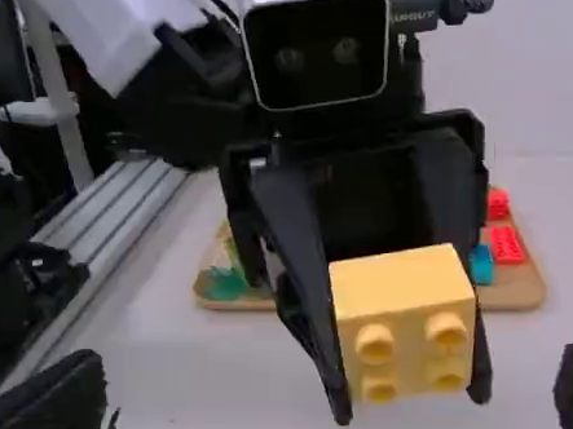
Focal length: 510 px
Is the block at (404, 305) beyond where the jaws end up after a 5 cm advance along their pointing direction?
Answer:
No
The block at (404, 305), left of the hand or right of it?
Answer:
Right
